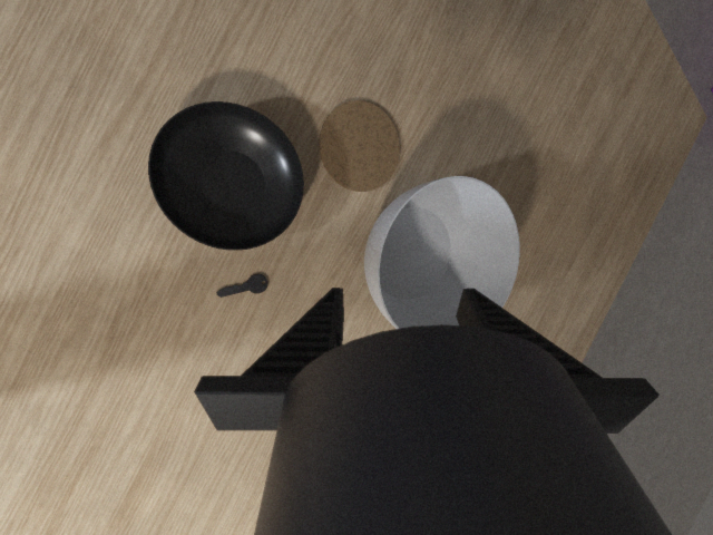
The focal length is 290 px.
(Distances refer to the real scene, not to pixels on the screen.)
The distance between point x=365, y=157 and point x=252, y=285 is 173 millimeters.
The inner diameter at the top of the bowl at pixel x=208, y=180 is 113 millimeters.
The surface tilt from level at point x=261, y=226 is 33°.
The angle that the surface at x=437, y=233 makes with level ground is 0°.
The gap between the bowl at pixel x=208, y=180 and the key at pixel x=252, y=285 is 36 millimeters.
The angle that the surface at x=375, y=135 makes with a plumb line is 90°.
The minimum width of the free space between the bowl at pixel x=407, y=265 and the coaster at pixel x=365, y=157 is 27 millimeters.
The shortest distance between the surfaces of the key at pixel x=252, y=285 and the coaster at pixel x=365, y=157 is 119 millimeters.
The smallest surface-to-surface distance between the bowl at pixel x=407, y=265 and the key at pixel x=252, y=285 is 97 millimeters.
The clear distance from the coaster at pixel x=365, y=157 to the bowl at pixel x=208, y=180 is 34 millimeters.
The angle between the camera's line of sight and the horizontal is 66°.
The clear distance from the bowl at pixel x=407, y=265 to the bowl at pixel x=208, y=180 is 69 millimeters.
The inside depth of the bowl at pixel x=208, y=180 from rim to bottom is 29 millimeters.
